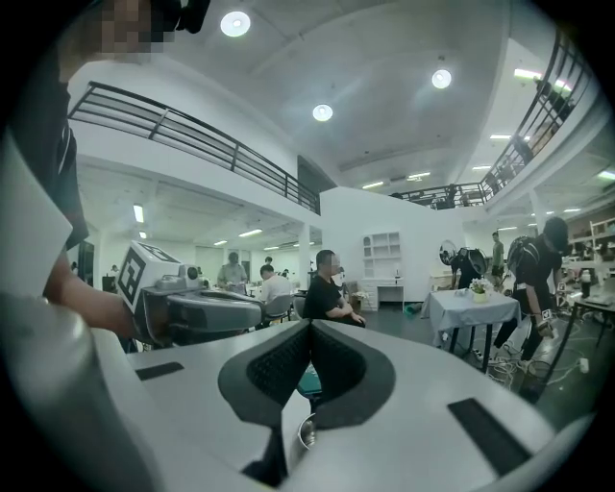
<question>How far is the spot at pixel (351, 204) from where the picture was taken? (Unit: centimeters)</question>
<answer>450</answer>
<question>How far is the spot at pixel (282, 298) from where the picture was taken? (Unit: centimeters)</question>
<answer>218</answer>
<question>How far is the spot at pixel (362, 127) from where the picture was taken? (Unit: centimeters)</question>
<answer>436</answer>
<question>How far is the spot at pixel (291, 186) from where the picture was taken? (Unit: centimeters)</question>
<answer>442</answer>
